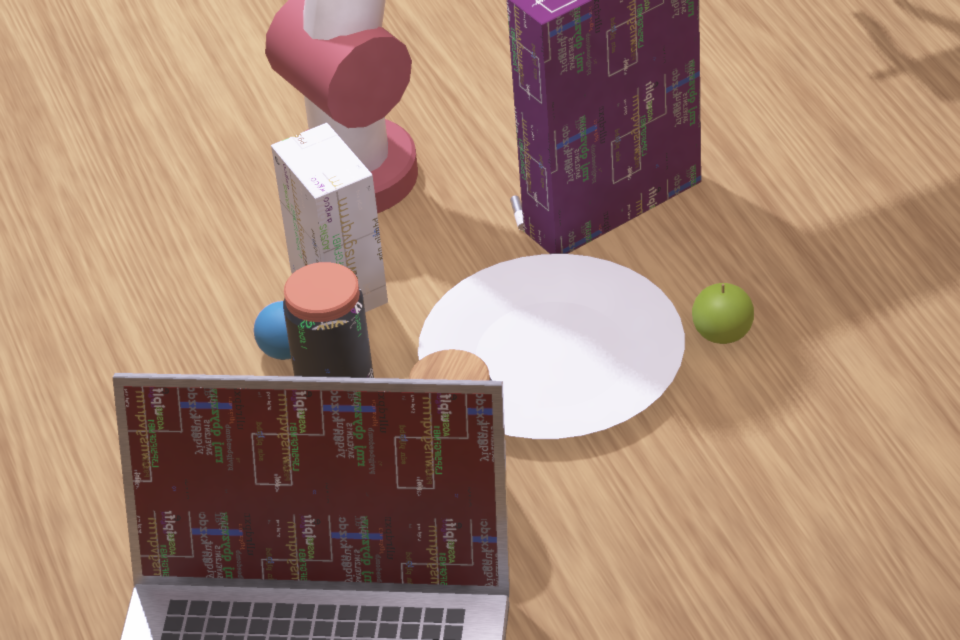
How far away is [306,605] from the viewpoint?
7.458 feet

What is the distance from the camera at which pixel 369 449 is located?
87.45 inches

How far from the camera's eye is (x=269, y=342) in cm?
248.7

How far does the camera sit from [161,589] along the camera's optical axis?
229.9 cm

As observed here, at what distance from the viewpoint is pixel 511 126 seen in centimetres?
276.1

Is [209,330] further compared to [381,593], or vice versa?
[209,330]

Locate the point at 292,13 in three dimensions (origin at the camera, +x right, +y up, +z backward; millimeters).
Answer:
(-187, 306, -2589)

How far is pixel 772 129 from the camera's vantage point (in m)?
2.728

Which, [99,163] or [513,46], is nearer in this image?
[513,46]

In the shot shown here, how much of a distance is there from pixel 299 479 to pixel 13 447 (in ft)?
1.181

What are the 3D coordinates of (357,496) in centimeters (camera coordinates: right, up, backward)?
(-10.6, -15.3, -224.2)

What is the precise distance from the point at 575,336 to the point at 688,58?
29.9 centimetres

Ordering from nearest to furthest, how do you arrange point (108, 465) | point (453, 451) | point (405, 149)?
point (453, 451)
point (108, 465)
point (405, 149)

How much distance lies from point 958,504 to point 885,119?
55.1 cm

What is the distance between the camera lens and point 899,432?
239.5 centimetres

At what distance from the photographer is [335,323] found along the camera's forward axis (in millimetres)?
2359

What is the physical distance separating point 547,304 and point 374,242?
0.599 feet
